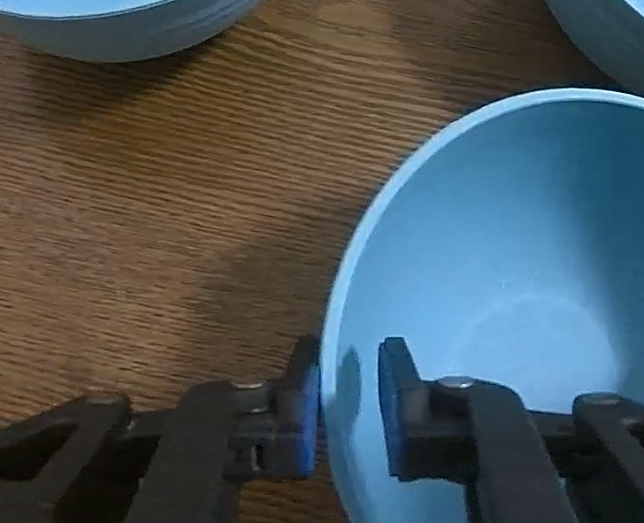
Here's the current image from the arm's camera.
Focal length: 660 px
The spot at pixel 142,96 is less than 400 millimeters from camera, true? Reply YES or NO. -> YES
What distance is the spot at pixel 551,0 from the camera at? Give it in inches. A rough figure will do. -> 9 inches
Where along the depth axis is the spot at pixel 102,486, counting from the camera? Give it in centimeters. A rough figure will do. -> 8 centimeters
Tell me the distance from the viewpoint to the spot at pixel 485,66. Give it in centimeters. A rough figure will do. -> 25 centimeters
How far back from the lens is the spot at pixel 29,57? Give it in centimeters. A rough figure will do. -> 24 centimeters
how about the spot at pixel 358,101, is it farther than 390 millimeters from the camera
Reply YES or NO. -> NO
